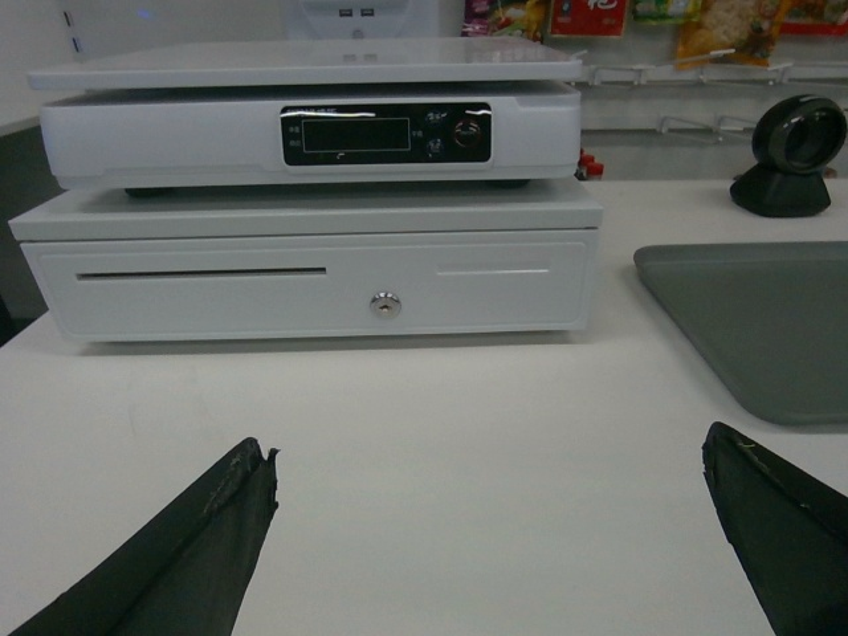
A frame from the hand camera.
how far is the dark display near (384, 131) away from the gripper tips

28.1 cm away.

